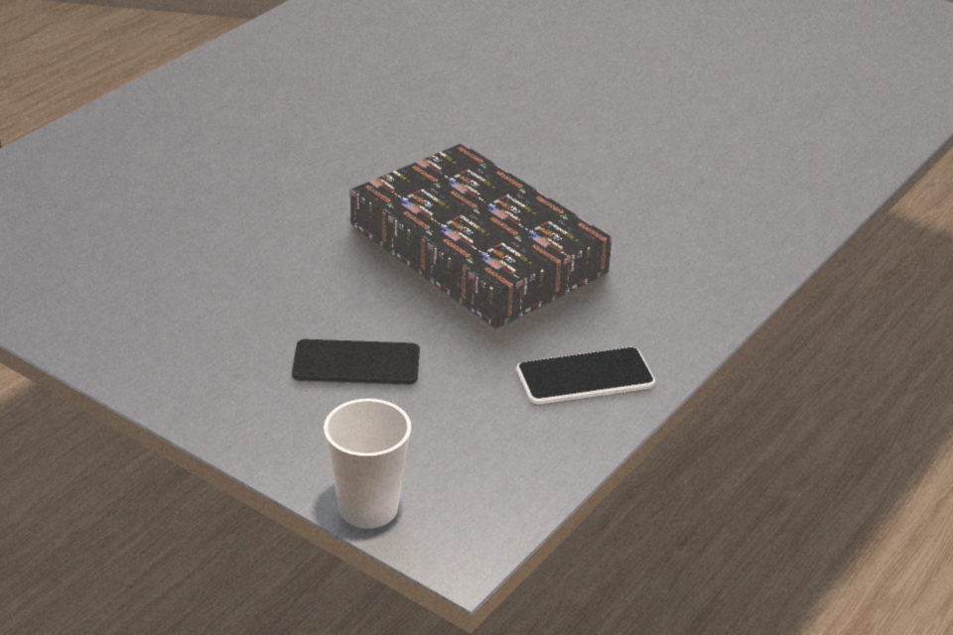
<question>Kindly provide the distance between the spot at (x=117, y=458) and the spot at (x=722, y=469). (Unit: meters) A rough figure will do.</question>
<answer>1.1 m</answer>
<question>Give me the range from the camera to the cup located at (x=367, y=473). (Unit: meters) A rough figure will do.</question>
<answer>1.6 m</answer>
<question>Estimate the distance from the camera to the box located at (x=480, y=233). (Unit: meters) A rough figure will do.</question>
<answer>2.0 m</answer>
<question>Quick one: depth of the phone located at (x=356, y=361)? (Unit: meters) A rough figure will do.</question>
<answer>1.9 m</answer>
